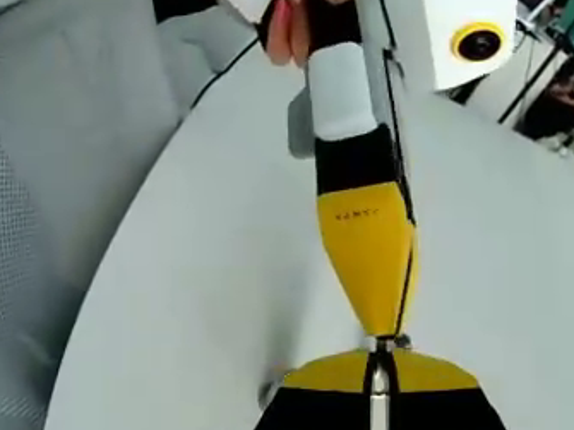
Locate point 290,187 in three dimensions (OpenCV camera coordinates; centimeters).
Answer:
(0.3, -2.6, 34.7)

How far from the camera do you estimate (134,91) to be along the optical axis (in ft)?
0.984

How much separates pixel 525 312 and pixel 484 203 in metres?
0.154

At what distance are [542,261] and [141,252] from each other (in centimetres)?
44.0

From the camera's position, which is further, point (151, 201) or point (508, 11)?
point (151, 201)

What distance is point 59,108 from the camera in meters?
0.231

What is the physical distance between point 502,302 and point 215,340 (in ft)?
0.917

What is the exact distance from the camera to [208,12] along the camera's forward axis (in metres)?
0.921

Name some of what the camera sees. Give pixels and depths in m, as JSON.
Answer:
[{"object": "loose cotter pin", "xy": [382, 352], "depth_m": 0.107}]

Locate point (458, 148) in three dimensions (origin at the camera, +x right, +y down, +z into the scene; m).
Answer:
(0.240, -0.094, 0.469)

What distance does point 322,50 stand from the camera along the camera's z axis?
0.122m

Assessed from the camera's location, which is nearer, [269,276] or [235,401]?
[235,401]

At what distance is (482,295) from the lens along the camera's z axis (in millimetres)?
320

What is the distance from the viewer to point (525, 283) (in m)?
0.341

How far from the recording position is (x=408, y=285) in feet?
0.346

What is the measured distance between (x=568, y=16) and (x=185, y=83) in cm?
182.0

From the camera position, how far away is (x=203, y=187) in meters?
0.321

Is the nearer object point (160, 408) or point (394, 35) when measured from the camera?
point (394, 35)
